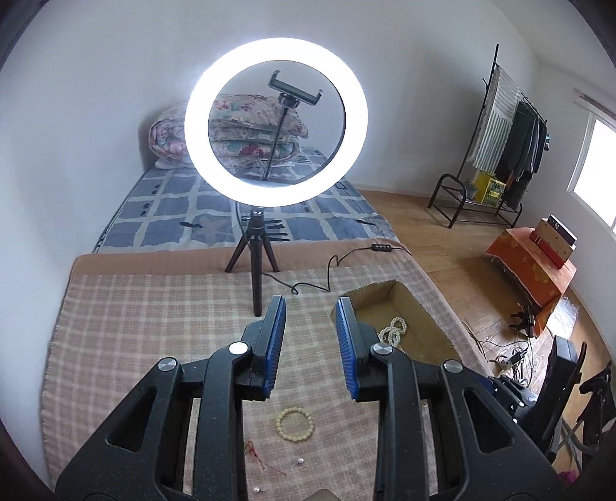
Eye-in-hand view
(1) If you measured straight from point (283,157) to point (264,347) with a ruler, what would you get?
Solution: around 113 cm
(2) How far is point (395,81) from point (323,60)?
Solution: around 162 cm
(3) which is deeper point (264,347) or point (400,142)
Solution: point (400,142)
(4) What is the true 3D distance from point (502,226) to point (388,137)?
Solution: around 190 cm
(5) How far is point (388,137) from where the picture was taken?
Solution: around 167 cm
